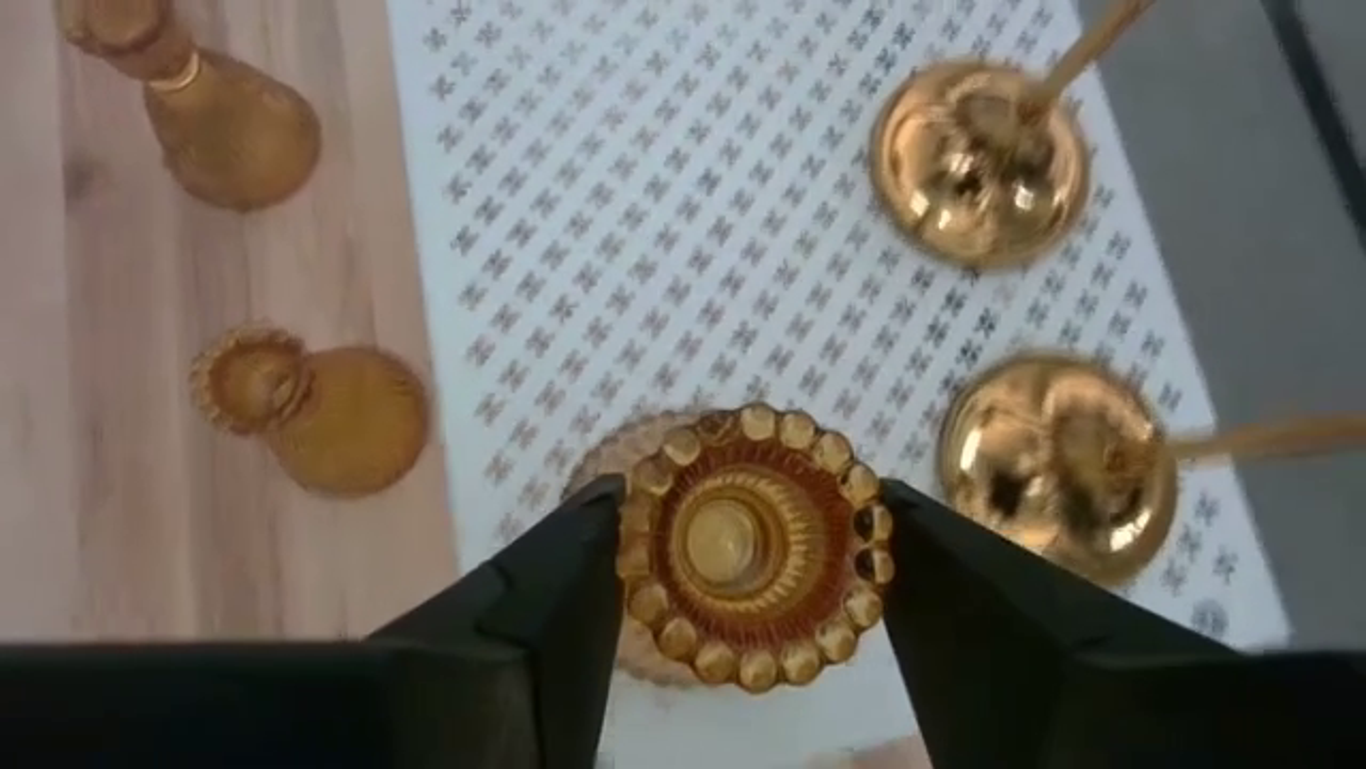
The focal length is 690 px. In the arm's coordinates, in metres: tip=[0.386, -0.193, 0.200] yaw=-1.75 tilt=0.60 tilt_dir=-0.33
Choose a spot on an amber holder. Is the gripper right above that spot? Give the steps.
Amber holder: at (748, 543)
Spot straight below the gripper: (750, 505)
Offset right in the image: about -0.002 m
Offset up in the image: about -0.006 m
Image right, in the arm's axes = (cos(yaw), sin(yaw)) = (cos(-1.75), sin(-1.75)) = (-0.178, -0.984)
Image up, in the arm's axes = (-sin(yaw), cos(yaw)) = (0.984, -0.178)
Move = offset right * image right + offset up * image up = -0.002 * (-0.178, -0.984) + (-0.006) * (0.984, -0.178) = (-0.006, 0.003) m
Goal = tip + move = (0.386, -0.193) + (-0.006, 0.003) = (0.380, -0.190) m
Length of the move = sqrt((-0.006)^2 + 0.003^2) = 0.007 m
Lined up (within 0.02 m)? 0.007 < 0.02, so yes
